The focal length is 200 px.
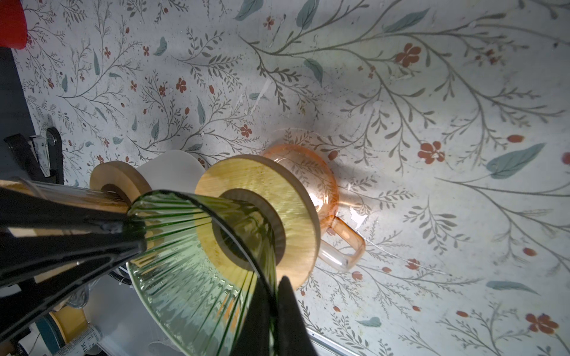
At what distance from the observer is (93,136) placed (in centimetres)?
36.6

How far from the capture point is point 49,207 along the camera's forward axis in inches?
3.60

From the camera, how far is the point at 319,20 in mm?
174

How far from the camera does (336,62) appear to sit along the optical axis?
0.583 feet

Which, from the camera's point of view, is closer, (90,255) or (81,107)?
(90,255)

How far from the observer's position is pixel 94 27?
28.9cm

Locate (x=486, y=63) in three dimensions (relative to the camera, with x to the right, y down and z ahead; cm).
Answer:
(14.9, -7.3, 14.1)

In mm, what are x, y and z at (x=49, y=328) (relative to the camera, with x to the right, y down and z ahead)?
(-686, 444, 606)

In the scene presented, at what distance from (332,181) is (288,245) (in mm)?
99

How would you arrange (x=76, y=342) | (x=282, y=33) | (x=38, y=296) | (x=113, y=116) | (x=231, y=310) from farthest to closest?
(x=76, y=342)
(x=113, y=116)
(x=282, y=33)
(x=231, y=310)
(x=38, y=296)

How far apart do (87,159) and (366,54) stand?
50.8 cm

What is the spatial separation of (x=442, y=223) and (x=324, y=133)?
129 millimetres

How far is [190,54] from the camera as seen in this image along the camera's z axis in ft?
0.775

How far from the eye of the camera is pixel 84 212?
0.326ft

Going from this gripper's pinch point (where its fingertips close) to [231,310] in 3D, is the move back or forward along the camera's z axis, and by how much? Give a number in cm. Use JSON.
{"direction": "forward", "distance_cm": 3.3}

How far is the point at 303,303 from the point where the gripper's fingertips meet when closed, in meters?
0.212

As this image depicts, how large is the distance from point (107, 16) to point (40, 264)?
33.3cm

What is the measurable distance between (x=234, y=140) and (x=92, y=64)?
276mm

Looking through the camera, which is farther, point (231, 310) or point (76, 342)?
point (76, 342)

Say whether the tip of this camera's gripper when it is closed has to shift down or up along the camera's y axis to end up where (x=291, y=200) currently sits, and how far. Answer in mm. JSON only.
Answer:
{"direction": "up", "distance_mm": 35}

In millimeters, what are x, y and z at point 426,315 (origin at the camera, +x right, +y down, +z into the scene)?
(156, 136, 205)

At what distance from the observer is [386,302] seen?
0.720 ft

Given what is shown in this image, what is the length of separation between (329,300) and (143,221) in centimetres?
23.4

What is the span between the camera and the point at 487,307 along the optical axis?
7.11 inches

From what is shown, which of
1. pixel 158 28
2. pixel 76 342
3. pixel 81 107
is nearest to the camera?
pixel 158 28

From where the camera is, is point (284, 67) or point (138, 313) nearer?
point (284, 67)

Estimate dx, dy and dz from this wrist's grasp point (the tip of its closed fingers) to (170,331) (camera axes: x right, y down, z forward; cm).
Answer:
(-5.9, 3.4, 2.0)
